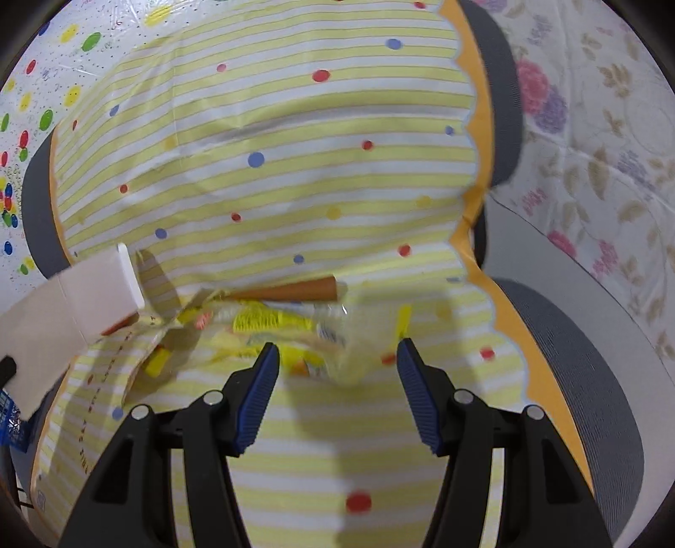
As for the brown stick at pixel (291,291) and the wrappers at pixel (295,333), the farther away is the brown stick.
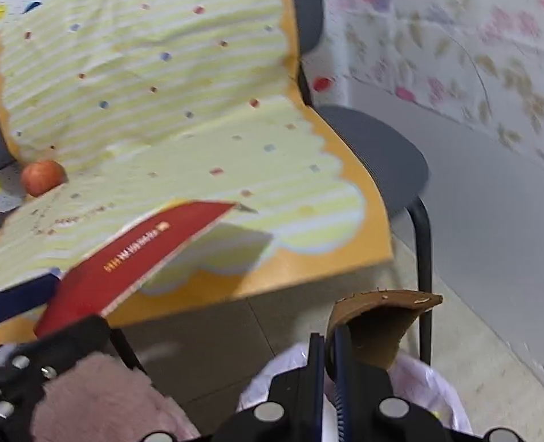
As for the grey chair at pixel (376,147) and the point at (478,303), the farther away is the point at (478,303).
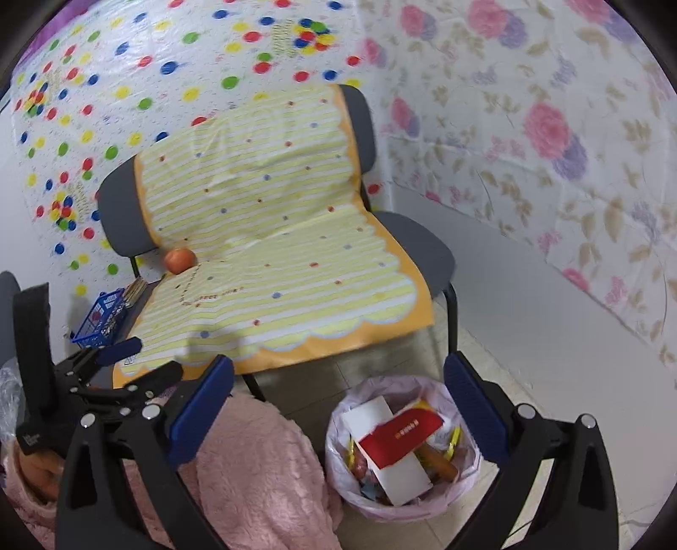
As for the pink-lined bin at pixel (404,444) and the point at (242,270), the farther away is the point at (242,270).
